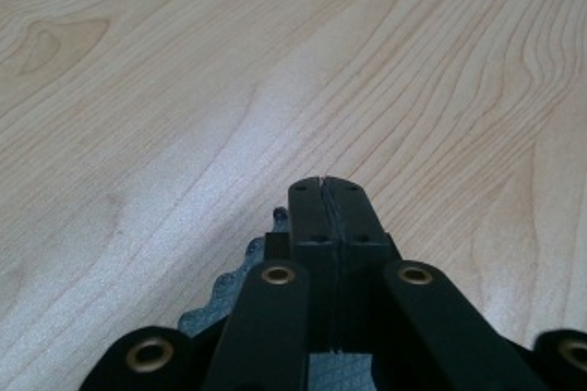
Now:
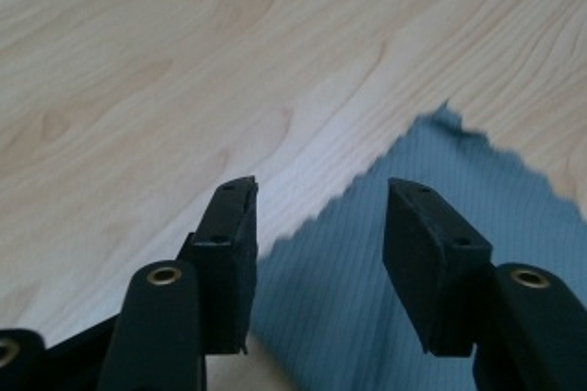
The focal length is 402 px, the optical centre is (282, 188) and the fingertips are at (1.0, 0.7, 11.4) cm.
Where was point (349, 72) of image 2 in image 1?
[206, 132]
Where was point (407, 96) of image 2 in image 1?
[282, 162]
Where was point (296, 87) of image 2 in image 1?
[131, 159]
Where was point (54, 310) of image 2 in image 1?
out of view
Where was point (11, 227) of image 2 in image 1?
out of view
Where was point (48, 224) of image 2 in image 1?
out of view
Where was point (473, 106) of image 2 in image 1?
[364, 171]
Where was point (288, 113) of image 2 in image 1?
[118, 200]
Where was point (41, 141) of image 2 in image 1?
out of view
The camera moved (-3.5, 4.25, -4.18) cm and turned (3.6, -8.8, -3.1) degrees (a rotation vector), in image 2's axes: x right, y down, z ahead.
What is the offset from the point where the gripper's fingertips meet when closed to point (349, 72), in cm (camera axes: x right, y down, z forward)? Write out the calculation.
In image 1: (206, 132)
Lens distortion: small
Corrected for the turn = (206, 132) rotated by (-3.6, 8.8, 3.1) degrees = (271, 156)
Shift in y = 156 - 72 = 84 px
Pixels from centre = 156 - 188 = -32 px
Depth = (focal length * move down - pixels from centre * move ahead) / shift = (402 * 4.25 - (-32) * (-4.18)) / 84 = (1708.5 - 133.76) / 84 = 1574.74 / 84 = 18.7 cm
Right of the camera = (x - centre x) * depth / focal length = (349 - 282) * 18.7 / 402 = 3.1 cm
Down from the camera = (y - centre y) * depth / focal length = (72 - 188) * 18.7 / 402 = -5.4 cm
From the fingertips = (right, down, depth) - fingertips = (3.1, -5.4, 18.7) - (1.0, 0.7, 11.4) = (2.1, -6.1, 7.3) cm
Between the fingers? no
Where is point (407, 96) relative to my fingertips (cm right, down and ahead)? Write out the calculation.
In image 1: (282, 162)
Lens distortion: small
Corrected for the turn = (282, 162) rotated by (-3.6, 8.8, 3.1) degrees = (345, 189)
Shift in y = 189 - 96 = 93 px
Pixels from centre = 189 - 188 = 1 px
Depth = (focal length * move down - pixels from centre * move ahead) / shift = (402 * 4.25 - 1 * (-4.18)) / 93 = (1708.5 - (-4.18)) / 93 = 1712.68 / 93 = 18.4 cm
Right of the camera = (x - centre x) * depth / focal length = (407 - 282) * 18.4 / 402 = 5.7 cm
Down from the camera = (y - centre y) * depth / focal length = (96 - 188) * 18.4 / 402 = -4.2 cm
From the fingertips = (right, down, depth) - fingertips = (5.7, -4.2, 18.4) - (1.0, 0.7, 11.4) = (4.7, -4.9, 7.0) cm
Between the fingers? no
